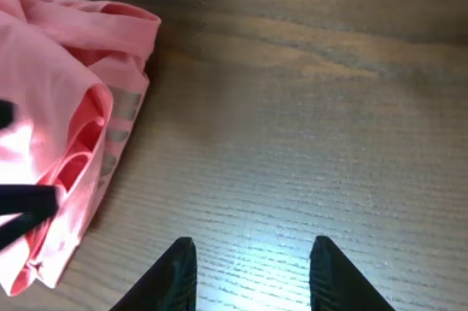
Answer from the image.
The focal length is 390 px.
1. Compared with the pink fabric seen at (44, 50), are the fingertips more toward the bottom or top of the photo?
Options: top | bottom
bottom
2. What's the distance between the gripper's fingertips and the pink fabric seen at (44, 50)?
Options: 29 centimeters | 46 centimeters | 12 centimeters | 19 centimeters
19 centimeters
